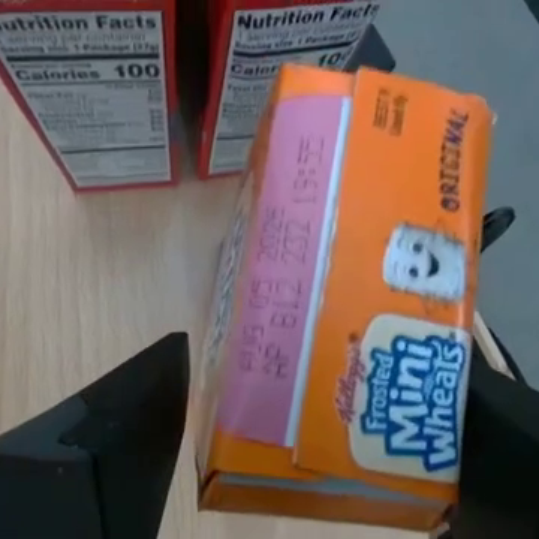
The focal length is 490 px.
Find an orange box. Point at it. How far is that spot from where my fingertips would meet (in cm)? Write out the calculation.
Where the fingertips would meet: pixel (295, 354), depth: about 10.9 cm
Orange box: pixel (262, 285), depth: about 7.4 cm
Forward = object depth - fingertip depth = 7.4 - 10.9 = -3.5 cm
Right of the fingertips: about -0.8 cm
Down from the fingertips: about -1.6 cm
Distance = sqrt(forward^2 + right^2 + down^2) = sqrt((-3.5)^2 + (-0.8)^2 + (-1.6)^2) = 3.9 cm
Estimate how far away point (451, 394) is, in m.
0.07
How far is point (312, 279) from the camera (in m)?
0.07
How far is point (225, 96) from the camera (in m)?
0.14
